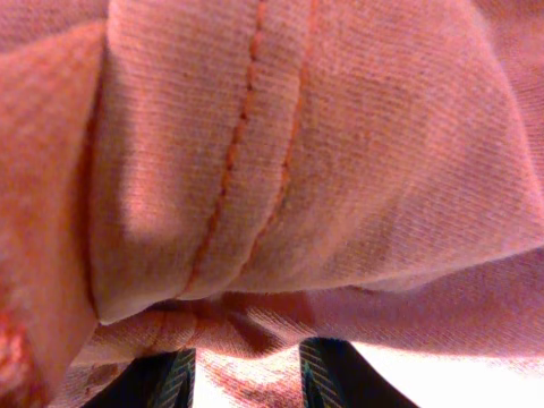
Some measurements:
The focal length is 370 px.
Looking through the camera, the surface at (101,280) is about 6.5 centimetres away.
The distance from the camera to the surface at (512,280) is 10.0 centimetres.
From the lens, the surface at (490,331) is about 10.0 centimetres away.
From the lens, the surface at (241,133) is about 6.1 centimetres away.
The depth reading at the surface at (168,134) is 5.9 centimetres.
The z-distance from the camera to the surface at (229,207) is 6.4 centimetres.
